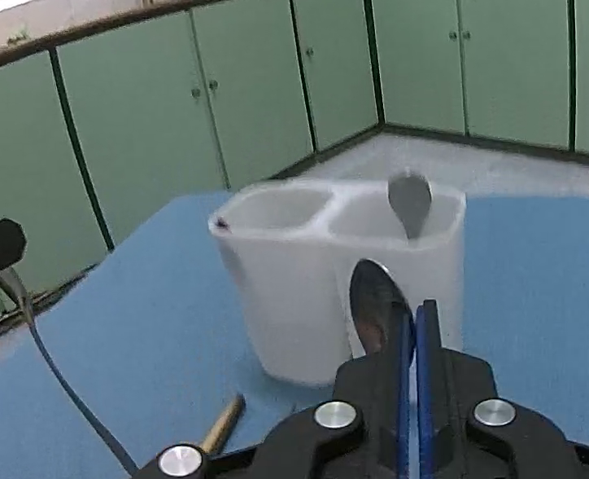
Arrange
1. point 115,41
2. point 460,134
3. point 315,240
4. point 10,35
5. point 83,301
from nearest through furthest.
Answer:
point 315,240 < point 83,301 < point 115,41 < point 10,35 < point 460,134

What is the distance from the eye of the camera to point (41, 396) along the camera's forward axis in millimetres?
383

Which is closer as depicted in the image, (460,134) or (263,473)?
(263,473)

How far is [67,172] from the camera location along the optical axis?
1.443 metres

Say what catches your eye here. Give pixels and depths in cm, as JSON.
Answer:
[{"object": "smaller spoon", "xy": [374, 296], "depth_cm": 13.2}, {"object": "holder", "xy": [281, 284], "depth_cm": 29.9}]

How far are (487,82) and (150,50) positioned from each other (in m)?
1.262

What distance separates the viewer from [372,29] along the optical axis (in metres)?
2.090

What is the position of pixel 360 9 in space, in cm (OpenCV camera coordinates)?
(26.2, -100.9, 202.7)

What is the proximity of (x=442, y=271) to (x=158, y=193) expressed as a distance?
151.4 centimetres

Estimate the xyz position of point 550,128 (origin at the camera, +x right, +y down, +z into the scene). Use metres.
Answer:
(0.948, -0.411, 1.659)

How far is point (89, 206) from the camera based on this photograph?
152.0 centimetres

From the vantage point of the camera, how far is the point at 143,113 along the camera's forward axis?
5.056 ft

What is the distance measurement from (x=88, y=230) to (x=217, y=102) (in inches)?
24.53

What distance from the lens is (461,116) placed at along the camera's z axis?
195.0 cm

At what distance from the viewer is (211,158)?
1742 millimetres

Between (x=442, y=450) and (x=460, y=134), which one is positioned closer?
(x=442, y=450)

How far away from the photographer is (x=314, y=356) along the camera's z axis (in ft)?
1.075

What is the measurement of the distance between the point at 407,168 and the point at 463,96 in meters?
0.387
